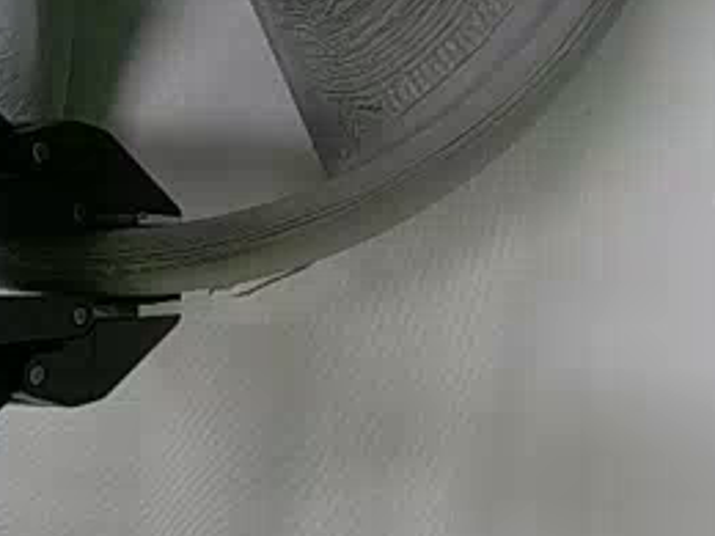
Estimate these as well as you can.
The distance from the camera to the point at (468, 430) is 7.2 inches.
The point at (229, 6) appears at a camera distance of 7.2 inches.
In camera coordinates, the point at (471, 265) has a depth of 7.3 inches.
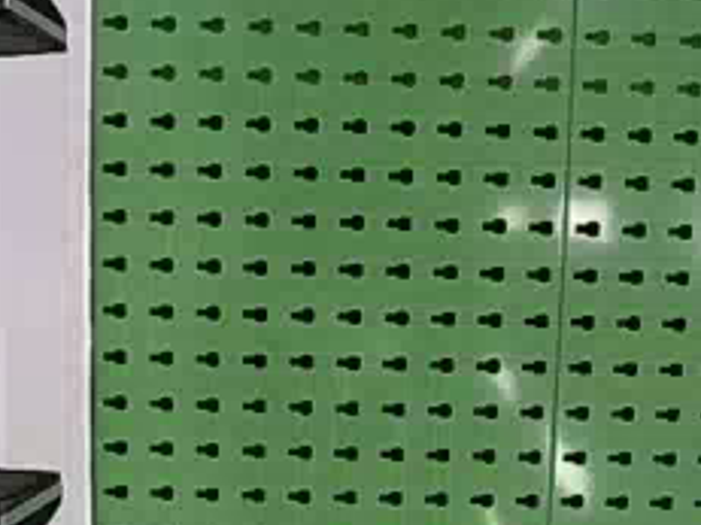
The distance from the camera to the point at (426, 86) is 24.9 inches.
The point at (19, 280) appears at a camera distance of 25.2 inches.
In camera coordinates, the point at (201, 511) has a depth of 27.6 inches.
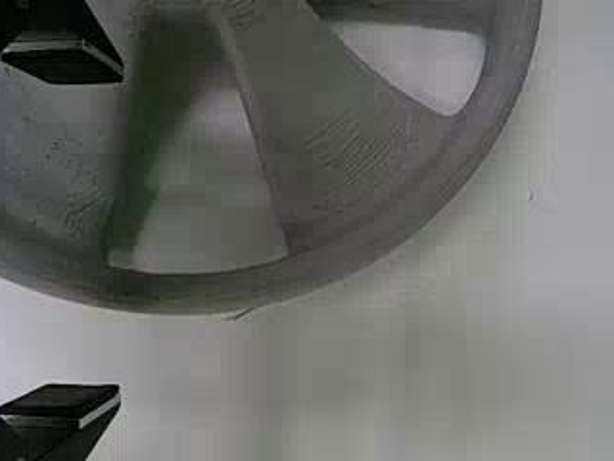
The distance from the camera to the point at (336, 406) is 7.7 inches.
The point at (330, 164) appears at a camera distance of 7.1 inches.
In camera coordinates, the point at (557, 398) has a depth of 8.0 inches.
